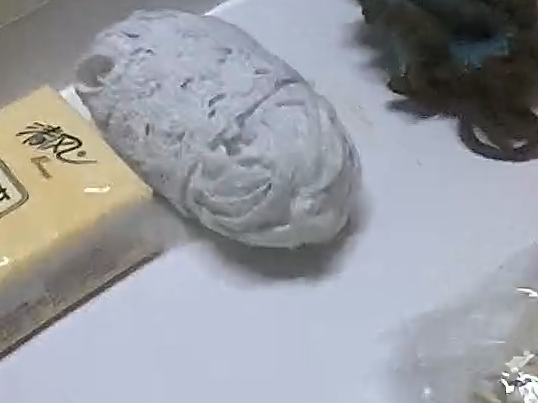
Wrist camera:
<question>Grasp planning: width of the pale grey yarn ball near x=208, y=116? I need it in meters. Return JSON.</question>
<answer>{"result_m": 0.044}</answer>
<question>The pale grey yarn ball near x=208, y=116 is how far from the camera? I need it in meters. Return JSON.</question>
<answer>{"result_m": 0.170}</answer>
